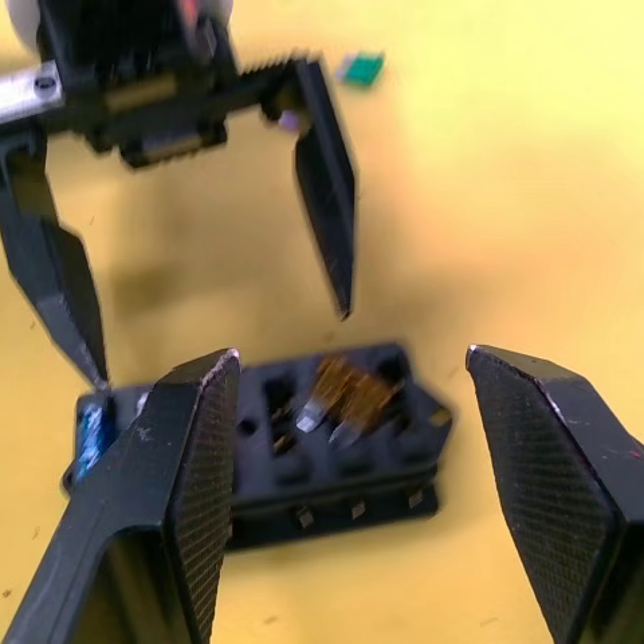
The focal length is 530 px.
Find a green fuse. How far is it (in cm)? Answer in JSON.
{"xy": [360, 70], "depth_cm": 23.6}
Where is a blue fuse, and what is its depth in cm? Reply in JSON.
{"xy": [95, 430], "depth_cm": 13.3}
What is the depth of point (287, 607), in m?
0.139
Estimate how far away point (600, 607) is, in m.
0.062
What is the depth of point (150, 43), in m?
0.139
